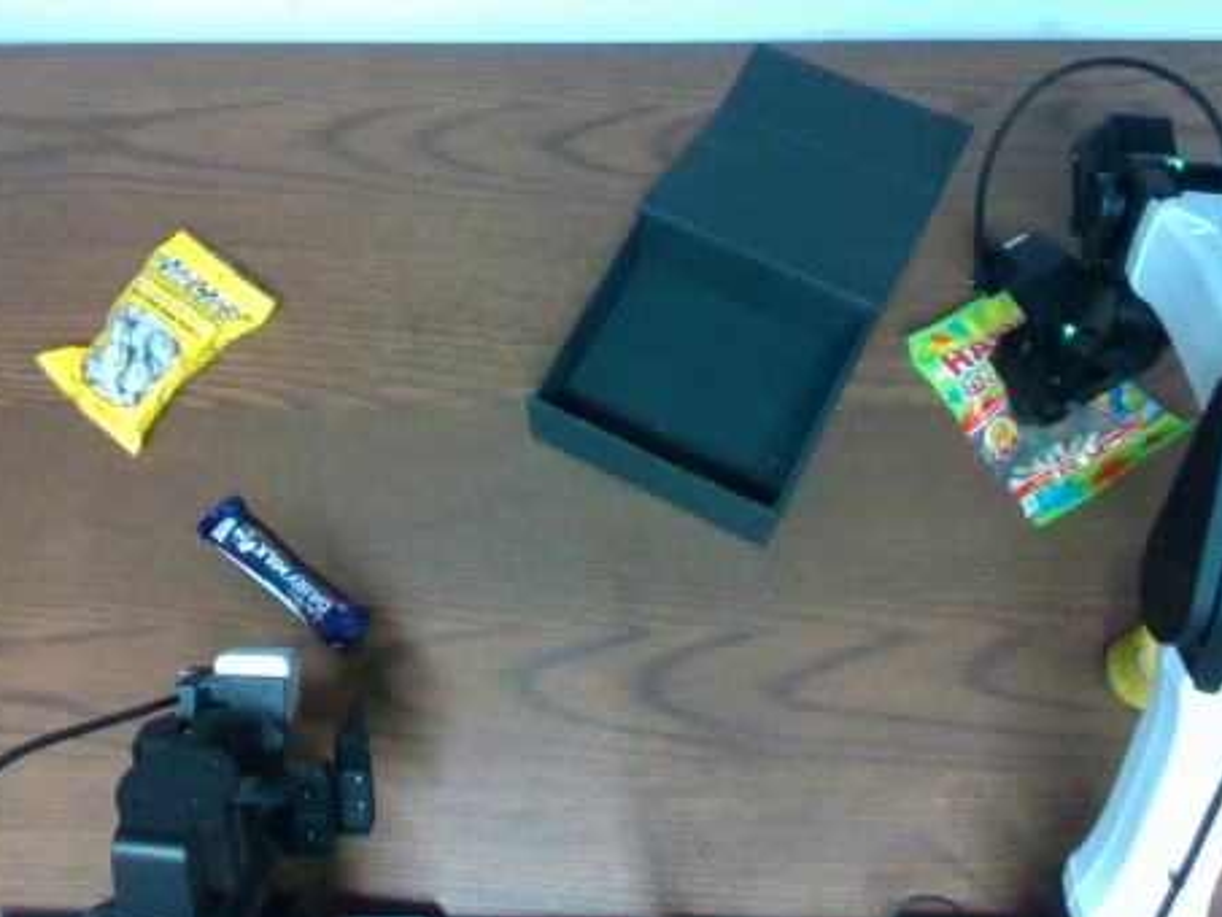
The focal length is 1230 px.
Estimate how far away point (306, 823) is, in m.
0.715
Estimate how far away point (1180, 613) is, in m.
0.544
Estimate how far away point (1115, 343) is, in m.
0.791
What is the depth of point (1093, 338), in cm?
79.7
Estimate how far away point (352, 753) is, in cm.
72.2
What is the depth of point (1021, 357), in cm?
84.6
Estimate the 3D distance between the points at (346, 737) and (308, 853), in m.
0.073
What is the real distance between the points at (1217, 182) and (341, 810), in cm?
61.2
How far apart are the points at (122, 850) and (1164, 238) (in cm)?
60.1
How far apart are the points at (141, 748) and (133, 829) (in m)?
0.160
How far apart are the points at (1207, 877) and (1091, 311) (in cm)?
34.1
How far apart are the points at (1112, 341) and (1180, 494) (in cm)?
26.1
